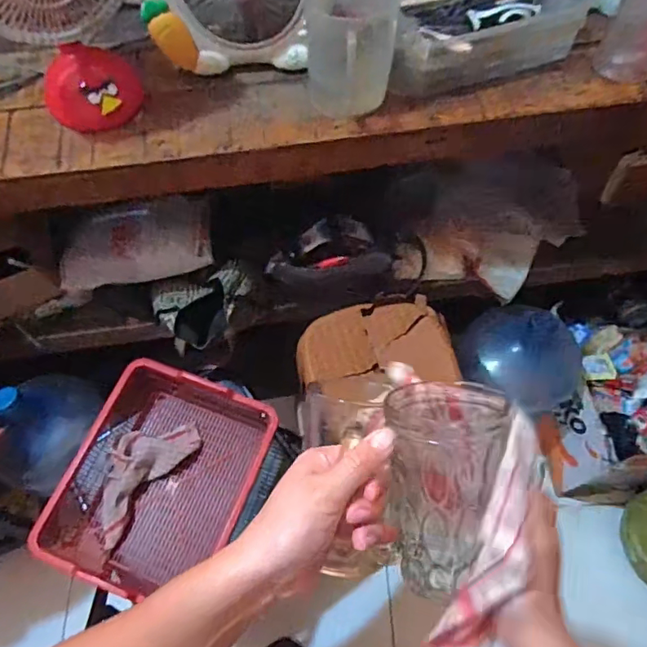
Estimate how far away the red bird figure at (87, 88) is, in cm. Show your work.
Edge pixels: (43, 89), (143, 89)
Physical size ~ 14.7 cm
Apparent size = 143 - 43 = 100 px
Focal length ~ 520 px
Distance = focal length * physical size / apparent size = 520 * 14.7 / 100 = 76.4 cm
